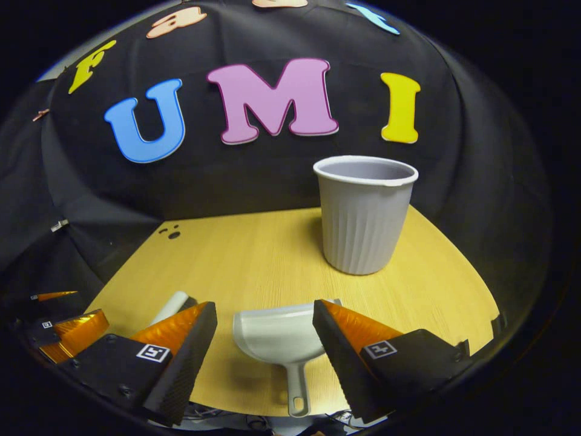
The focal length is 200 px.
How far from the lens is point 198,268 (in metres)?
0.447

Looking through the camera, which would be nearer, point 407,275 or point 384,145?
point 407,275

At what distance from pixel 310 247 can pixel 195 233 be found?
38.7 cm

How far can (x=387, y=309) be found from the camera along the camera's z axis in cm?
31.4

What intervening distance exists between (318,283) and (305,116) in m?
0.460

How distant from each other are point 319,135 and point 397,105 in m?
0.295

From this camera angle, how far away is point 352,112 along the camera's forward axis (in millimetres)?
438

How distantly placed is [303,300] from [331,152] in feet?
1.459

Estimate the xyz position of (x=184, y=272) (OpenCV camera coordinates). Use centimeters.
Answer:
(-27.2, 16.4, 43.1)

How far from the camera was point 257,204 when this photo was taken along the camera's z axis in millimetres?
631

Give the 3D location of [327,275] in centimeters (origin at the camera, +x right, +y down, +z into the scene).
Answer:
(8.9, 14.8, 42.3)

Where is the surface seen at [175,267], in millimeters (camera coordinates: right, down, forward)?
(-315, 156, 448)

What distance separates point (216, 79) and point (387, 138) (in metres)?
0.511

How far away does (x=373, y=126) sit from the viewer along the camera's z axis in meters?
0.470

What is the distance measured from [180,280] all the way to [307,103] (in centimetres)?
60.7

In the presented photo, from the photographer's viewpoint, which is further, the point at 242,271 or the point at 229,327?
the point at 242,271

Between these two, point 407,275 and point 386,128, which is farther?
point 386,128

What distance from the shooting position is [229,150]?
486 mm

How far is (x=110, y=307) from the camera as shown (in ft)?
0.918

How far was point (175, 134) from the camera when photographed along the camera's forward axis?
415mm

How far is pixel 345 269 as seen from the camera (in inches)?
16.14
